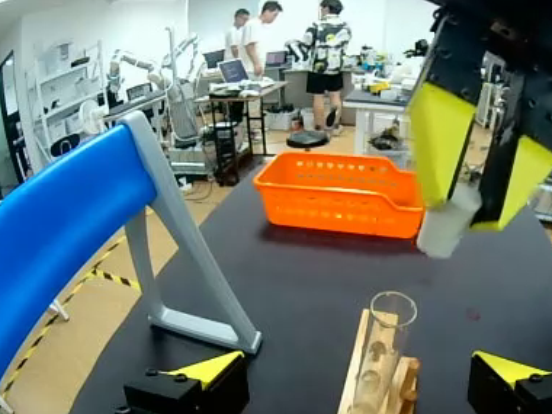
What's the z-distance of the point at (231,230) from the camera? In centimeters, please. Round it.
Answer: 56cm
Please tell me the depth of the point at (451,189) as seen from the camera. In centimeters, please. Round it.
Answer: 8cm
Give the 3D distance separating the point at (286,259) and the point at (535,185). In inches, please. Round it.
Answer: 16in
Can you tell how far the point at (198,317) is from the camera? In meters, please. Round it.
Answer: 0.39m
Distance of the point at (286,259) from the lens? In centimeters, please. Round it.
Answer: 47cm
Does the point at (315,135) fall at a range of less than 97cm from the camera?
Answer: no
